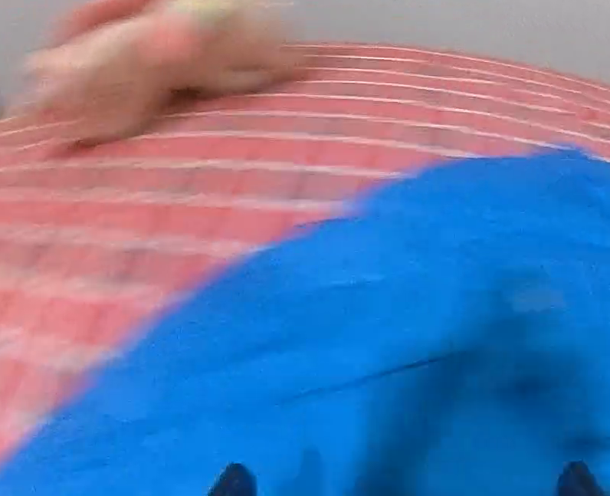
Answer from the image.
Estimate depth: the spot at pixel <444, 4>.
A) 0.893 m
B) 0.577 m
A
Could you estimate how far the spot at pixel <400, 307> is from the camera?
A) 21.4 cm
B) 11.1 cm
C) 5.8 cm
A
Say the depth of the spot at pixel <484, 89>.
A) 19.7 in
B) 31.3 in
A
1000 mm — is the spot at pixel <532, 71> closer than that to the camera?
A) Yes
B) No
A
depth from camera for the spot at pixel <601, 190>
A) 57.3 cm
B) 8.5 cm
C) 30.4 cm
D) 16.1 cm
C
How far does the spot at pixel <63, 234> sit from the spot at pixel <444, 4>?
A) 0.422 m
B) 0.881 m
B
